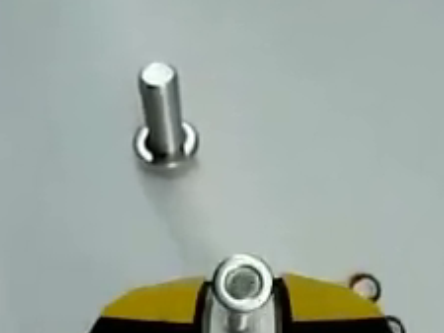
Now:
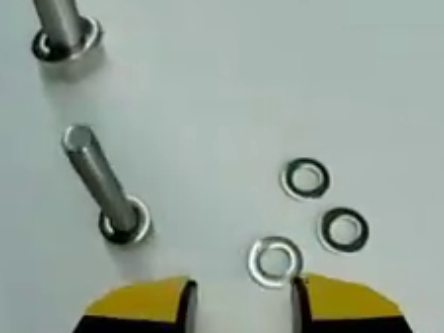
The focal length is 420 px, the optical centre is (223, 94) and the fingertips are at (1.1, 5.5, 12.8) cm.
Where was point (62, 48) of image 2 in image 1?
[163, 154]
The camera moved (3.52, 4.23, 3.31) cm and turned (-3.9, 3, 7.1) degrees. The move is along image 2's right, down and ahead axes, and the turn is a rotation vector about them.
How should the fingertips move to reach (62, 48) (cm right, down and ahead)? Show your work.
In image 1: (163, 154)
Lens distortion: too large to triangulate
Depth by eye ≈ 19.1 cm
Right of the camera ≈ -7.8 cm
Down from the camera ≈ -2.2 cm
Offset = (right, down, depth) - fingertips = (-7.8, -2.2, 19.1) - (1.1, 5.5, 12.8) = (-8.9, -7.7, 6.3) cm
Between the fingers? no
